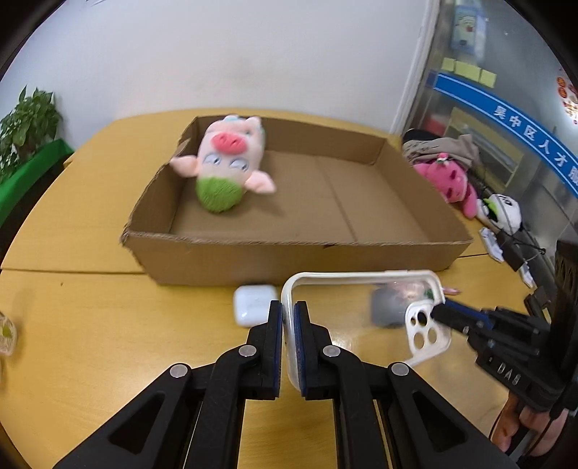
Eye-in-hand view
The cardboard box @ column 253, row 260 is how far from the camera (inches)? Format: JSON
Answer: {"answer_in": 7.4}
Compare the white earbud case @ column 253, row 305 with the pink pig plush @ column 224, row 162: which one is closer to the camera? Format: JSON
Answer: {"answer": "white earbud case"}
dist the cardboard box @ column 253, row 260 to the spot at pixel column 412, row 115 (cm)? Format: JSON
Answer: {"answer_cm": 114.5}
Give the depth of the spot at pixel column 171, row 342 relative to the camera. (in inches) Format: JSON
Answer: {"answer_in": 7.0}
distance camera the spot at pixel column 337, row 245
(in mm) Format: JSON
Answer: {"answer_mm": 189}
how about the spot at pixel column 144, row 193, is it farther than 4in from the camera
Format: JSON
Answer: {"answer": true}
